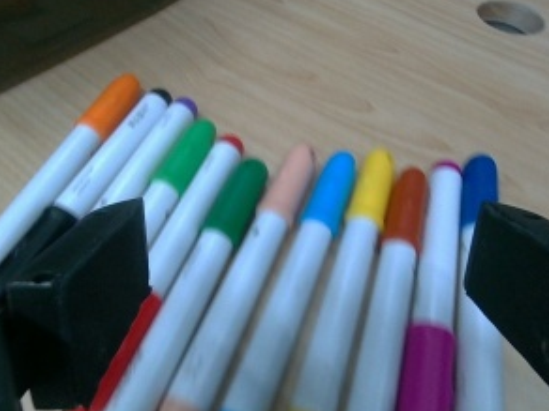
1. If the robot picked up the blue-capped marker at (262, 366) and carried it over to the blue cap at (331, 192), would it move up or down in the image?
a. down b. up
b
2. Is the blue cap at (331, 192) thinner than 30 mm across?
a. Yes b. No
a
